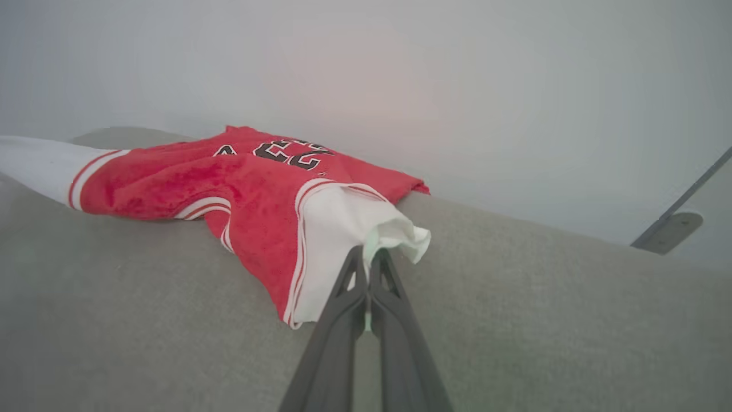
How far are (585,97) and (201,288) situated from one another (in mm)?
457

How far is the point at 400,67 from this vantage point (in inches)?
14.62

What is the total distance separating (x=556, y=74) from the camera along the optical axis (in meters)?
0.323

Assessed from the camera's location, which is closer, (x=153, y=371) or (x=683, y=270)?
(x=153, y=371)

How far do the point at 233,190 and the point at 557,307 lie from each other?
307mm

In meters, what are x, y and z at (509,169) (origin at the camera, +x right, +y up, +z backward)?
(0.219, 0.054, -0.430)

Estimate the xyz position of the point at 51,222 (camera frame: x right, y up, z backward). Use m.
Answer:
(-0.353, -0.020, -0.303)

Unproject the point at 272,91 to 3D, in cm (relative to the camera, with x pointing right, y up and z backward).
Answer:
(-15.1, 18.5, -46.0)

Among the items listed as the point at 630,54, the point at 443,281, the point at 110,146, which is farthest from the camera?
the point at 110,146

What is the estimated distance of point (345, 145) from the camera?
49.4cm

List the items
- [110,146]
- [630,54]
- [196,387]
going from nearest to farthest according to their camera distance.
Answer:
[196,387] → [630,54] → [110,146]

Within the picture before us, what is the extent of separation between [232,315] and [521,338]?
22.0 cm

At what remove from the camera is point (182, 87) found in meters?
0.518

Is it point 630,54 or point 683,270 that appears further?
point 630,54

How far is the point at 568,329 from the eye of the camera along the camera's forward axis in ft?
0.693

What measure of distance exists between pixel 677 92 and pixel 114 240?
61.8cm

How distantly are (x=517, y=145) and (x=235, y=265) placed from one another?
386mm

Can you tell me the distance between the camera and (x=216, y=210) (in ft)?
0.932

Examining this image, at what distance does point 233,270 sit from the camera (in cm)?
24.6

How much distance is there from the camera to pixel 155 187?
290 millimetres

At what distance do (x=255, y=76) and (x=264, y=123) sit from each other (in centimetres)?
8.9

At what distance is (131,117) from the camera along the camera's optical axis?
607mm

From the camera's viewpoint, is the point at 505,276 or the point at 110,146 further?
the point at 110,146
